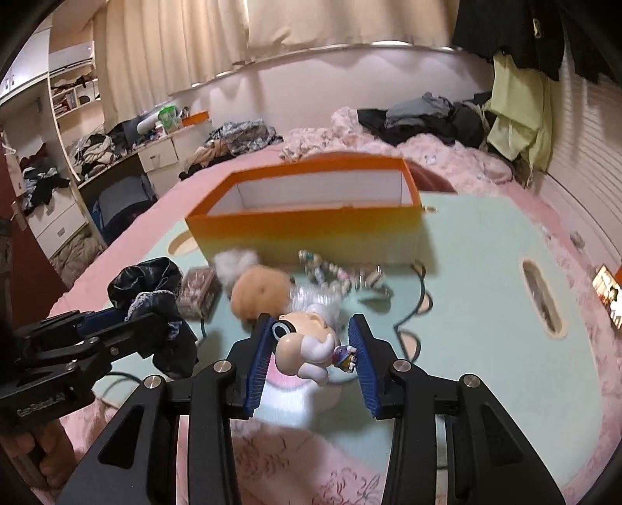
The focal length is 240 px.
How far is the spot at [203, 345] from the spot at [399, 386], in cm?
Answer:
17.7 centimeters
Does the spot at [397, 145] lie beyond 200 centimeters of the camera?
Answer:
nope
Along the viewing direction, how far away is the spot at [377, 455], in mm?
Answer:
105 millimeters
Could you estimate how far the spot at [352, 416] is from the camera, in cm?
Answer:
12.9 centimeters
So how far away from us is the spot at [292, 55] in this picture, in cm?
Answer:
100.4 centimeters
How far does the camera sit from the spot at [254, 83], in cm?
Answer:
116.4 centimeters
